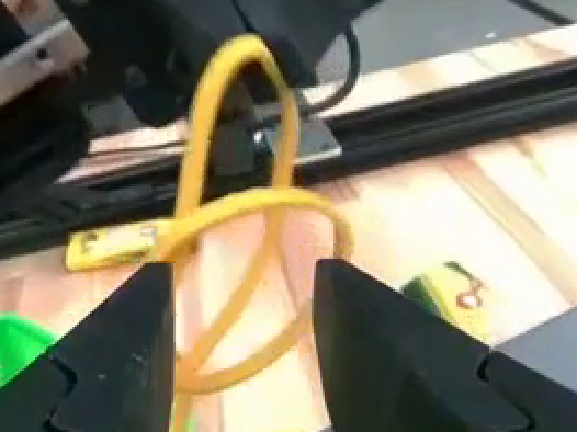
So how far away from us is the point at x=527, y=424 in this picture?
Around 6.6 cm

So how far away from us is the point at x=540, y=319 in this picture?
Around 41.3 cm

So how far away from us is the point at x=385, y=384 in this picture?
Around 8.4 cm

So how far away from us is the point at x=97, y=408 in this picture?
Around 6.4 cm

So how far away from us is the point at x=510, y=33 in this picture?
Around 286.3 cm

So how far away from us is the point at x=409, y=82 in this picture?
Around 69.2 cm

